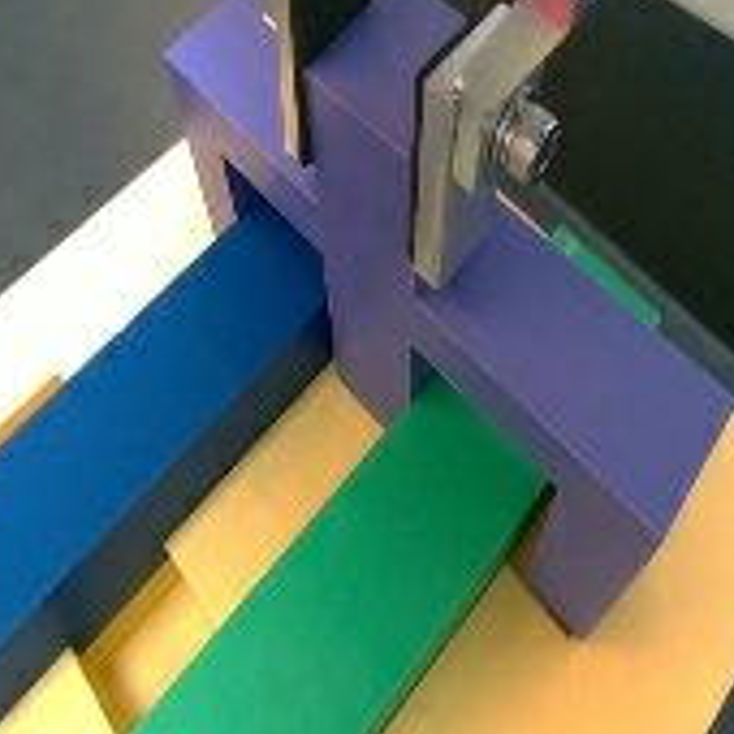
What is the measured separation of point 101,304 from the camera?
0.766 feet

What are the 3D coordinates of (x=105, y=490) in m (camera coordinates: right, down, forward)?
(-0.070, 0.025, 0.179)

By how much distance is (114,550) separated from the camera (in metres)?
0.183

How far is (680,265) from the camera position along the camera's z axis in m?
0.286

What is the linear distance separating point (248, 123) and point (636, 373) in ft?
0.357

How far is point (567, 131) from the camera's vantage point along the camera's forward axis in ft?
0.987

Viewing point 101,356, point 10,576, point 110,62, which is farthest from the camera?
point 110,62

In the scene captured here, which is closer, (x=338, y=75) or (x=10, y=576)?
(x=338, y=75)

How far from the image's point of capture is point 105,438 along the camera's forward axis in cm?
18.5

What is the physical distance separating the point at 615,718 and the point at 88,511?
14.5cm

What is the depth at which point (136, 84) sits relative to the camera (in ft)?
1.147

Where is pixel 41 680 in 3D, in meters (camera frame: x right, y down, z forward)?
(-0.091, 0.066, 0.187)

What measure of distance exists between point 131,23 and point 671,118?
28.2 centimetres

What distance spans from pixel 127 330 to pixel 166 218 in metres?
0.061

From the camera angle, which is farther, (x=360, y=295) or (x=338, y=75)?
(x=360, y=295)

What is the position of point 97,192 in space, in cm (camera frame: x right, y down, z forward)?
(-13.2, -6.4, 32.2)

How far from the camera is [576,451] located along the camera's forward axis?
14.0 cm

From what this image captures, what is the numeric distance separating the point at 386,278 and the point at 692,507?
0.367 feet

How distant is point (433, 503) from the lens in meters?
0.178

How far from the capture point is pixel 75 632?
0.189m

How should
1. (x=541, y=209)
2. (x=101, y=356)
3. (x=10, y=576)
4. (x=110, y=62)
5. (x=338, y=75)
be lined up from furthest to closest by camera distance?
(x=110, y=62) > (x=541, y=209) > (x=101, y=356) > (x=10, y=576) > (x=338, y=75)

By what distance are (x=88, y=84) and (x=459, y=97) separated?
0.990ft

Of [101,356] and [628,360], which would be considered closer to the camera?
[628,360]
